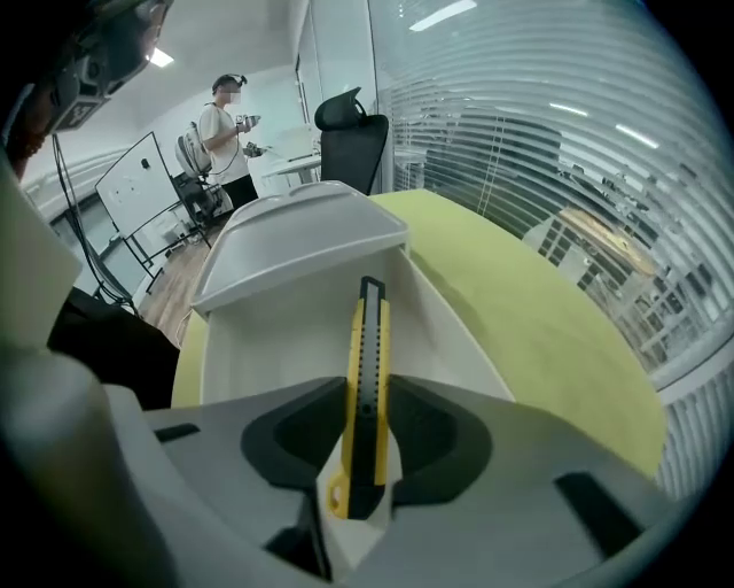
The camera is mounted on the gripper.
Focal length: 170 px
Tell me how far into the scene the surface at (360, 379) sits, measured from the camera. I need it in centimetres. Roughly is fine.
11 centimetres
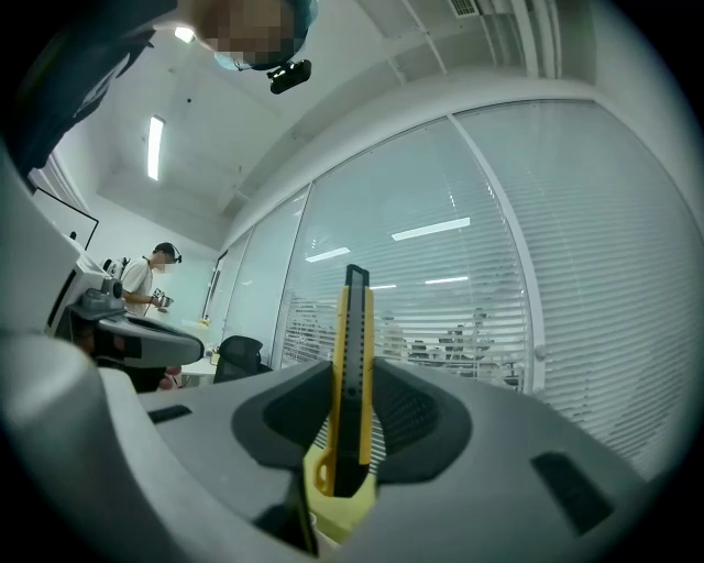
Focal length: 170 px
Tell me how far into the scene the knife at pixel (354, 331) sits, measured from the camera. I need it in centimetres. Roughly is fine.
12 centimetres
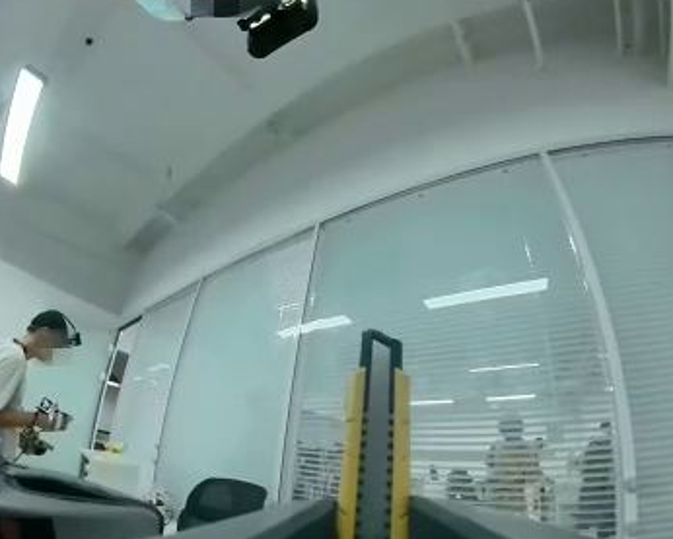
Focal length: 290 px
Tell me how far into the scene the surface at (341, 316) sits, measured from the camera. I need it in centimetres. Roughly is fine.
112 centimetres
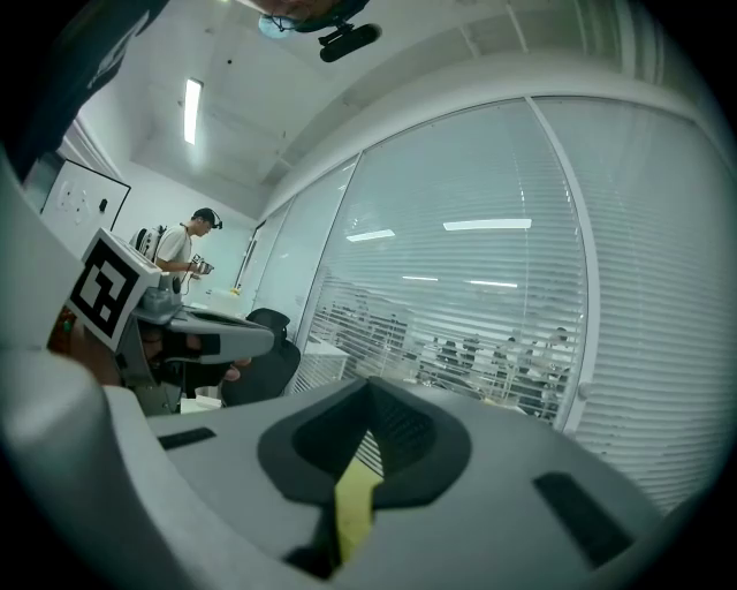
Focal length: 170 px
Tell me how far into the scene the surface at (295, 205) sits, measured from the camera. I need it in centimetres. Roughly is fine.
160 centimetres
